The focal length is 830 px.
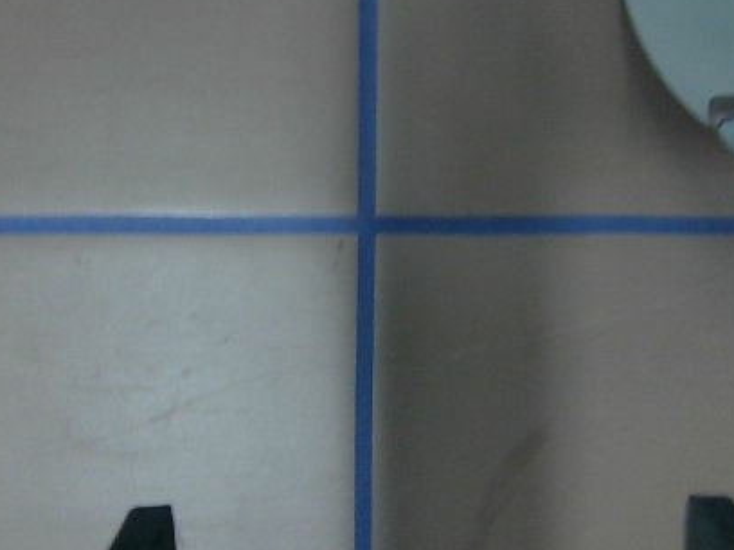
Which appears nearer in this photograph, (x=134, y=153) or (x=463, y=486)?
(x=134, y=153)

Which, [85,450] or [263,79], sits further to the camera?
[85,450]

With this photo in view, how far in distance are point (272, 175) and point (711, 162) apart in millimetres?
242

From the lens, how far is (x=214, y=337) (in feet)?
1.539

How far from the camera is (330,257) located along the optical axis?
46.3cm

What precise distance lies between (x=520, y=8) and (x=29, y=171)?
28.2 cm

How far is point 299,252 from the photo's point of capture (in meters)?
0.462

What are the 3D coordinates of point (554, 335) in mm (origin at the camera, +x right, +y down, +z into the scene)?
(106, 34, 472)

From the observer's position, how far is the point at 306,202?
457mm

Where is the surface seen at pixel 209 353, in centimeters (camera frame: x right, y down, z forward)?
(-8.8, 4.4, 47.1)

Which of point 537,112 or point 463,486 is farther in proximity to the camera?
point 463,486

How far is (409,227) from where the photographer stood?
0.460 meters

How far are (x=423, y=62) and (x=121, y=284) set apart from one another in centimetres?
20.7

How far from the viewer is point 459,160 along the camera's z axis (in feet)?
1.491

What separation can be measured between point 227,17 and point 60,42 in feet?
0.299

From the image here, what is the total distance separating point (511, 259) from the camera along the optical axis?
46.4cm

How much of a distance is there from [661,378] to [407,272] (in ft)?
0.513

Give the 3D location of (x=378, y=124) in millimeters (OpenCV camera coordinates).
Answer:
(6, -82, 450)

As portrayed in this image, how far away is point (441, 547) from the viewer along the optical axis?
0.492m

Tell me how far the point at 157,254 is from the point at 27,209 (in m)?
0.075

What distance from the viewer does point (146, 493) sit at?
48.4 cm
